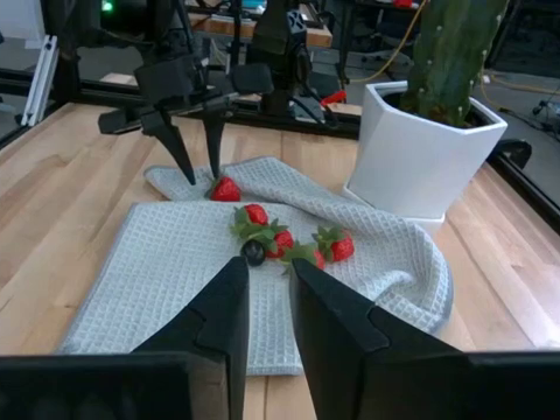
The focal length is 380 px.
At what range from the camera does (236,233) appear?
0.384m

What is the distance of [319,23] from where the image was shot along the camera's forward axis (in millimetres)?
1565

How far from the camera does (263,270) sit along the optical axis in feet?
1.172

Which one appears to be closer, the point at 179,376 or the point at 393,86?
the point at 179,376

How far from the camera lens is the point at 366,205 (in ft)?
1.447

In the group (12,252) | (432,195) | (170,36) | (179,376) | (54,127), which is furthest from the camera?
(54,127)

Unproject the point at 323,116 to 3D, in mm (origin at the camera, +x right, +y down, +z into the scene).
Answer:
(75, -165, 679)

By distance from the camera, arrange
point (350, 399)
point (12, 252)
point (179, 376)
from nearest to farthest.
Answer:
1. point (179, 376)
2. point (350, 399)
3. point (12, 252)

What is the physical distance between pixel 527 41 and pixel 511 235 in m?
5.045

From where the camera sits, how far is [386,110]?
1.229 feet

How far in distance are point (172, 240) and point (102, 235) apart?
7.2 cm

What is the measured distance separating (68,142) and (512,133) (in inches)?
147.87

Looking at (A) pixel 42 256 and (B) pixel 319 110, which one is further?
(B) pixel 319 110

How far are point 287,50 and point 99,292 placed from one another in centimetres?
44.0

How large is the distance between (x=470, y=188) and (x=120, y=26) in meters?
0.505

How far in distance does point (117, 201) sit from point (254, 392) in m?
0.263

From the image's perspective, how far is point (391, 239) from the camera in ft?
1.322

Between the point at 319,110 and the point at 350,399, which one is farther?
the point at 319,110

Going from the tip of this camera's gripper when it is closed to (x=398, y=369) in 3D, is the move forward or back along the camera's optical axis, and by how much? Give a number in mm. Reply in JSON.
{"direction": "back", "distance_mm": 60}

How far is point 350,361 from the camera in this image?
0.211 ft

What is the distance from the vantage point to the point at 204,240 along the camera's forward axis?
0.375 meters

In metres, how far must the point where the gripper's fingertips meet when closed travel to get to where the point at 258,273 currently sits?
0.247

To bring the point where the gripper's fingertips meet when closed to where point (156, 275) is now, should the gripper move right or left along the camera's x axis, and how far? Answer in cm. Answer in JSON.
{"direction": "left", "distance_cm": 10.9}

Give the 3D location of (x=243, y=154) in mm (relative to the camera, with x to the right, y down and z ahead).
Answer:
(-55, -82, 557)

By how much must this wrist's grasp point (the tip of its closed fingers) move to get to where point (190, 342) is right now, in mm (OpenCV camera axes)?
(-14, 3, -49)

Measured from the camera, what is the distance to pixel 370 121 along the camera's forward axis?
1.329ft

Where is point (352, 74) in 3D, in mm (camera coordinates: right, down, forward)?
(763, -1445, 4121)
